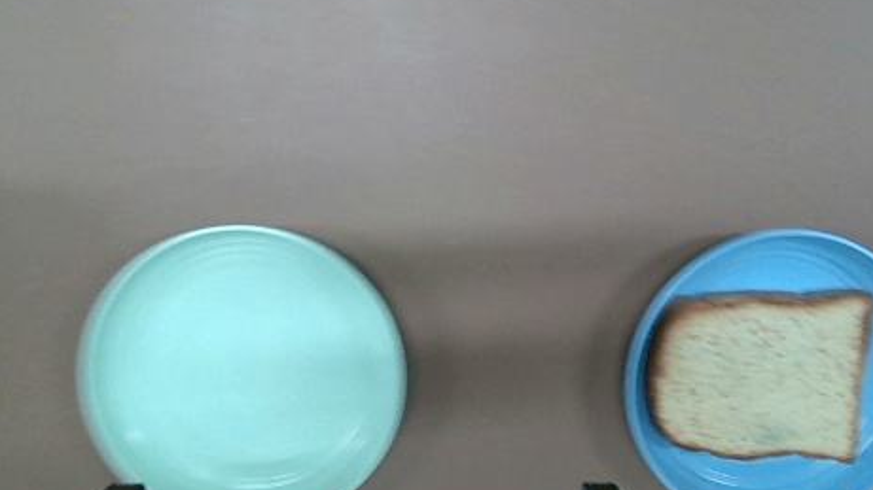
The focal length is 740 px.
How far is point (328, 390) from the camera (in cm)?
47.9
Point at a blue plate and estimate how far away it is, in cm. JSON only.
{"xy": [775, 489], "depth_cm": 48.7}
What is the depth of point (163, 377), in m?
0.475
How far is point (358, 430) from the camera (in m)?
0.478
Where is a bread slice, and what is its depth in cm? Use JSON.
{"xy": [754, 373], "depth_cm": 46.3}
